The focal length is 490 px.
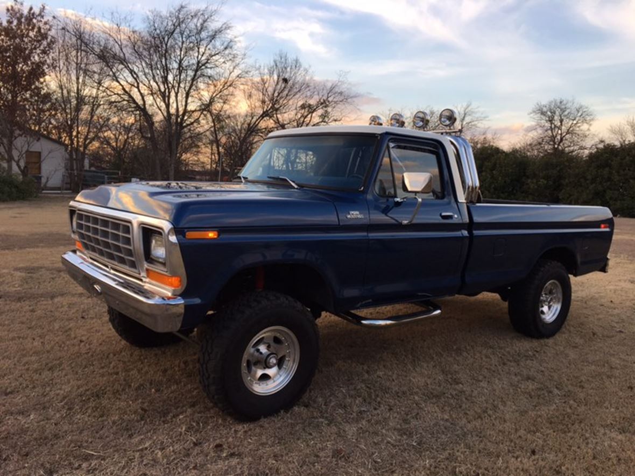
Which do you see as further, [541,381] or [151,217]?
[541,381]

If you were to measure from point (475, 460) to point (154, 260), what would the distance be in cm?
225

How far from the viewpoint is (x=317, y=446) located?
2.99 m

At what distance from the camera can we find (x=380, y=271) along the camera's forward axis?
12.5 feet

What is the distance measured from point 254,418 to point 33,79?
1083 inches

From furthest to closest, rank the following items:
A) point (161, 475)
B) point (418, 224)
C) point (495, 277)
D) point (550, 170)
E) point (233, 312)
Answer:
1. point (550, 170)
2. point (495, 277)
3. point (418, 224)
4. point (233, 312)
5. point (161, 475)

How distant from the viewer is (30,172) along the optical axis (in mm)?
30516

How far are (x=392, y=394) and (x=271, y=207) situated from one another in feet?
5.64

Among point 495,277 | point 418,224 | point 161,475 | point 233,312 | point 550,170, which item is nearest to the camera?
point 161,475

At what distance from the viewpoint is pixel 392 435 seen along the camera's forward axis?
124 inches

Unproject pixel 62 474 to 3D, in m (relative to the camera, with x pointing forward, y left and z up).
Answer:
(2.62, 1.35, -1.25)

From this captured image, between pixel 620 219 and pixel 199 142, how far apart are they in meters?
22.1

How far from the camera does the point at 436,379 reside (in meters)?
4.06

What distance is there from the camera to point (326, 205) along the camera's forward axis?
3479mm

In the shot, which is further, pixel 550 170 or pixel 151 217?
pixel 550 170

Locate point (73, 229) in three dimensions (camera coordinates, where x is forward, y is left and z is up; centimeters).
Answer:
(421, 208, 7)

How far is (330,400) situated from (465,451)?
39.7 inches

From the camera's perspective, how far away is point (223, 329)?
309 centimetres

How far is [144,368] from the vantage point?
3.97 metres

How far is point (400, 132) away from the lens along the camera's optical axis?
13.3 ft

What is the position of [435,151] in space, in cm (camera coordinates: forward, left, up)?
(439, -104, 76)

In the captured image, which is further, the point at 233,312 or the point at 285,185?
the point at 285,185

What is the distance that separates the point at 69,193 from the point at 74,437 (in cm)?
2836
